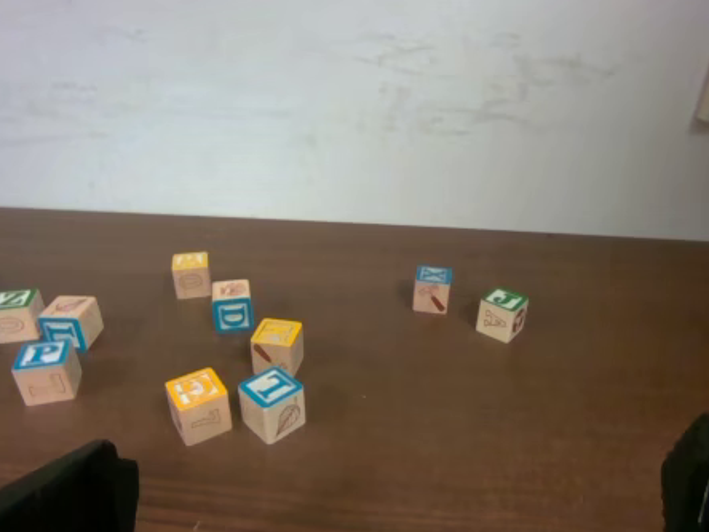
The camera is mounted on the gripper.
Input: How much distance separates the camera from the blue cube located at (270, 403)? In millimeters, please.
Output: Approx. 316 millimeters.
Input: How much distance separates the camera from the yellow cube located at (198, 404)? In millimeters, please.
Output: Approx. 316 millimeters.
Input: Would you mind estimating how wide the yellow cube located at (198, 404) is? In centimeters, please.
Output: Approx. 3.5 centimeters.
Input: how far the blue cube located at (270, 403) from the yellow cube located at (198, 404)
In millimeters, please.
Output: Approx. 44 millimeters.
